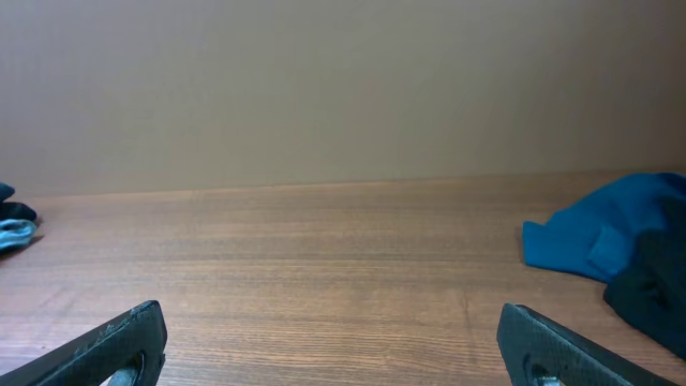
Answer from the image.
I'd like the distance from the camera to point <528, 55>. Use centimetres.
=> 50.8 centimetres
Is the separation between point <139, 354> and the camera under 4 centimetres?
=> no
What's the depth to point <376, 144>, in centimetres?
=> 59.9 centimetres
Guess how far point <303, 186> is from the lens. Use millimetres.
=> 643 millimetres
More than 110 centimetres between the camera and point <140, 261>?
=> no
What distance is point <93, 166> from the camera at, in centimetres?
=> 68.6 centimetres
